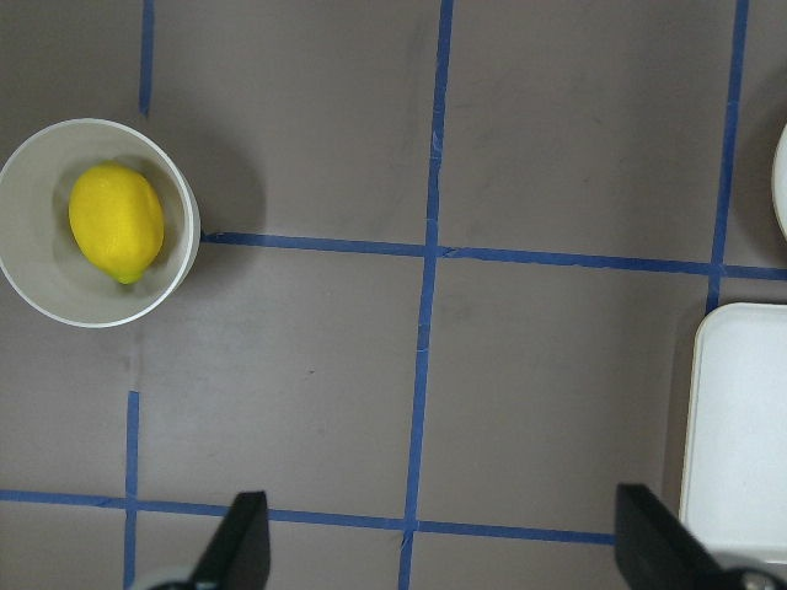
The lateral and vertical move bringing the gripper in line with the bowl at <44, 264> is 286 mm to the left and 49 mm up.
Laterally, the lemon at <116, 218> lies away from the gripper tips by 221 mm to the left.
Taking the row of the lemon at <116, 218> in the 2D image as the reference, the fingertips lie below it.
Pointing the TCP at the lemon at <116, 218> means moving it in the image up.
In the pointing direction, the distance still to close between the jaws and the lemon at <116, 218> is 275 mm.
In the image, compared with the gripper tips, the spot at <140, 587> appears lower.
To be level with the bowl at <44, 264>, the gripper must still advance 290 mm.
